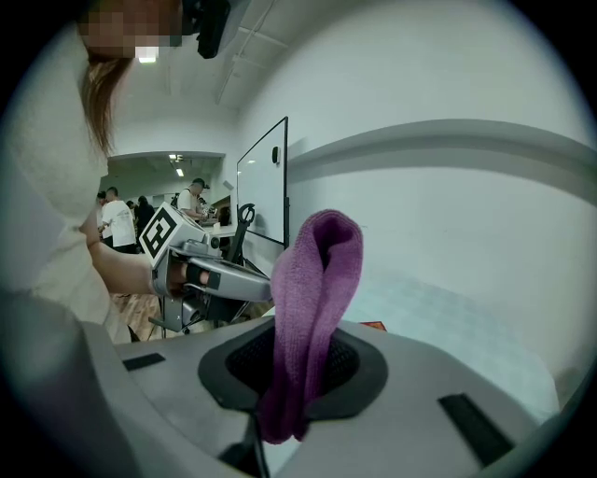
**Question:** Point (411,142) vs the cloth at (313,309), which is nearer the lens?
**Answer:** the cloth at (313,309)

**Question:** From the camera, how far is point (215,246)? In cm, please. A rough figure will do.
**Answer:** 20 cm

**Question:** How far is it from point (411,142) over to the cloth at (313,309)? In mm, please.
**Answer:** 869 mm

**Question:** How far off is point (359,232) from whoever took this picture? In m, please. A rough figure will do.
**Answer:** 0.09 m

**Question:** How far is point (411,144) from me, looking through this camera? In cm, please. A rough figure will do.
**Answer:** 50 cm

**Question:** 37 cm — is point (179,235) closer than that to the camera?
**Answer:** yes

